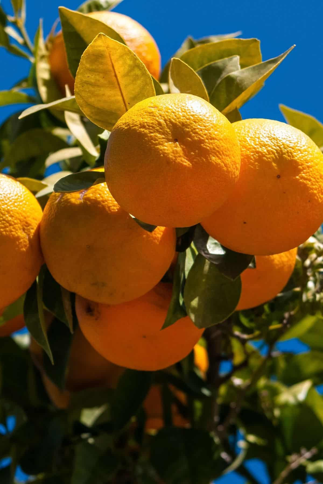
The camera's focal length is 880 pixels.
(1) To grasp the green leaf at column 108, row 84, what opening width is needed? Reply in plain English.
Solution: Edge to edge, the green leaf at column 108, row 84 spans 1.7 in.
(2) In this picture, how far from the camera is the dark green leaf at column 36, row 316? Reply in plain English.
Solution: Relative to the camera, the dark green leaf at column 36, row 316 sits at a depth of 21.1 in.
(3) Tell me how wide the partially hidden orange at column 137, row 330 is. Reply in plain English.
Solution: For the partially hidden orange at column 137, row 330, the width is 2.9 in.
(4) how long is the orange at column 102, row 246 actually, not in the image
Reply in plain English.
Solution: The length of the orange at column 102, row 246 is about 3.0 in.
